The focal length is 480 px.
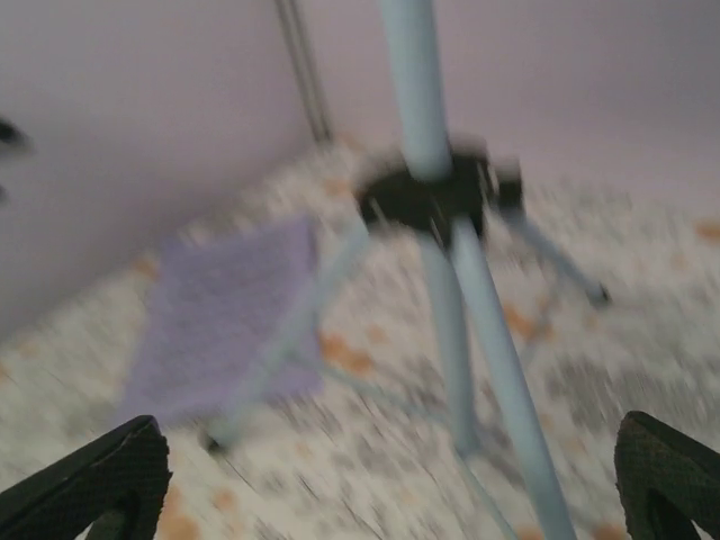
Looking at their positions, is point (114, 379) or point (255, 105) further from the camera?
point (255, 105)

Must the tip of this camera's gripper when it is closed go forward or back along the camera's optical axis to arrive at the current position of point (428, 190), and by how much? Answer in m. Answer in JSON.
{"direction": "forward", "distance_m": 0.096}

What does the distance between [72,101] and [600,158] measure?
25.98 inches

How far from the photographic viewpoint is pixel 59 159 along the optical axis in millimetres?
628

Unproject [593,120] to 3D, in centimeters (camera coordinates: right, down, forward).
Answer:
(27.8, -17.7, 56.0)

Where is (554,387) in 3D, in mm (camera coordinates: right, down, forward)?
(166, 100, 403)

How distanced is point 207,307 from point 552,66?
500mm

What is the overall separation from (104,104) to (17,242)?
207 mm

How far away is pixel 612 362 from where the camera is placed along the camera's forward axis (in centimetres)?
40.8

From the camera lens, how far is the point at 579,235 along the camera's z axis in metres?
0.546

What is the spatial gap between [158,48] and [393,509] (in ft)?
2.117

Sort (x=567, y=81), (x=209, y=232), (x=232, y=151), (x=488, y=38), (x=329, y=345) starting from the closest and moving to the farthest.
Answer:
(x=329, y=345) → (x=567, y=81) → (x=488, y=38) → (x=209, y=232) → (x=232, y=151)

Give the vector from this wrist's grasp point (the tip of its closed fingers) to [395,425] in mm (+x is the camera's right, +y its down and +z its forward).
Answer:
(24, 98, 314)

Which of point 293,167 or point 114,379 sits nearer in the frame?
point 114,379

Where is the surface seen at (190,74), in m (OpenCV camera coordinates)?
(-0.244, -0.282, 0.710)

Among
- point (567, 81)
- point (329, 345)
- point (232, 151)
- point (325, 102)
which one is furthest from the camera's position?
point (325, 102)

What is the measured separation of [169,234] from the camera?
76.2cm

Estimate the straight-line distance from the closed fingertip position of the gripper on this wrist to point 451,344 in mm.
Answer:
170

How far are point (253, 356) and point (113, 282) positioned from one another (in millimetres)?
288

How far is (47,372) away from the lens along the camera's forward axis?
0.557 meters

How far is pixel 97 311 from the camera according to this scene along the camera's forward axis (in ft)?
2.066

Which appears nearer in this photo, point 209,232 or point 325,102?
point 209,232

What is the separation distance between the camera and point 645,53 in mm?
482

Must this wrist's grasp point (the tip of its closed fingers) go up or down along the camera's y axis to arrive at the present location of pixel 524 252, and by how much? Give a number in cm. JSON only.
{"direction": "up", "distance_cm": 5.5}

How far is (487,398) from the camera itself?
40.8 centimetres

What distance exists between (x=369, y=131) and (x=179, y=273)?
1.315 ft

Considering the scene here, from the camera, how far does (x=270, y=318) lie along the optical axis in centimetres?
54.9
